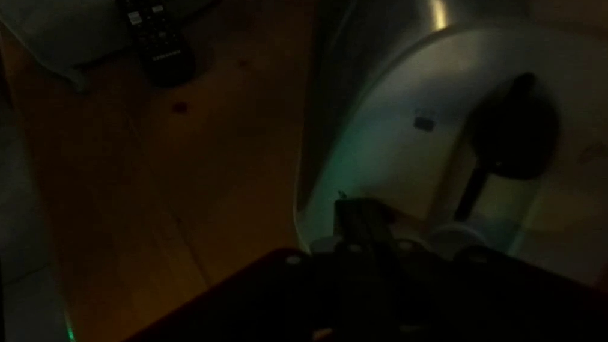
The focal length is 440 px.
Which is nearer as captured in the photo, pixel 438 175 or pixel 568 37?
pixel 568 37

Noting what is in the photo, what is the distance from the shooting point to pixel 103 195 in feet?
1.031

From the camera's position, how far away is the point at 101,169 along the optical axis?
1.083 ft

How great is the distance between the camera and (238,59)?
407 mm

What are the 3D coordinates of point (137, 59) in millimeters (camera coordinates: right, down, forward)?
(-160, -107, 415)

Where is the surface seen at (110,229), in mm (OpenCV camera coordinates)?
(-133, 40, 295)

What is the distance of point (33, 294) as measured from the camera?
119.4 centimetres

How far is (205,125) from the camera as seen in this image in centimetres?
35.5

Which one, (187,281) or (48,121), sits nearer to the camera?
(187,281)

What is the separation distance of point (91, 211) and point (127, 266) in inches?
2.26

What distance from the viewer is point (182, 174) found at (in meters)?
0.324

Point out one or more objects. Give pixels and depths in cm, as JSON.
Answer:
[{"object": "smooth pale panel", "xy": [408, 162], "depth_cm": 15.3}]

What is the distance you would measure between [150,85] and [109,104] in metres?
0.040

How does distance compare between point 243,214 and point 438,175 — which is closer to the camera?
point 438,175

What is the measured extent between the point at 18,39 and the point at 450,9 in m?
0.457

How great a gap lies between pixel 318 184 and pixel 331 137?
0.026m

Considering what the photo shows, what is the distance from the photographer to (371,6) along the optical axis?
0.161 metres

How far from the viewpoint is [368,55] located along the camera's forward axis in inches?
6.15
